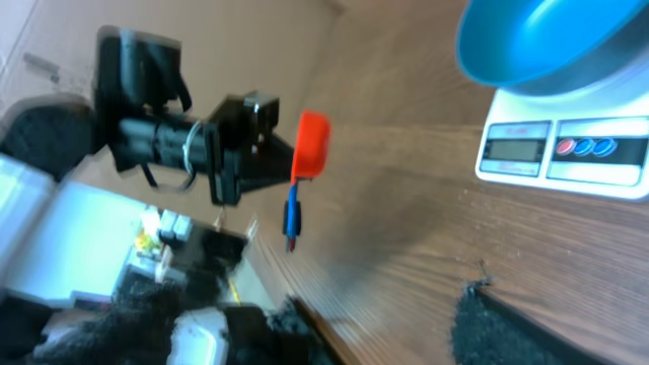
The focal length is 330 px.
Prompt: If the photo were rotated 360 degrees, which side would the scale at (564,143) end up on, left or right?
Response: Right

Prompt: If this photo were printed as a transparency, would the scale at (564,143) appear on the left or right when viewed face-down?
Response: Left

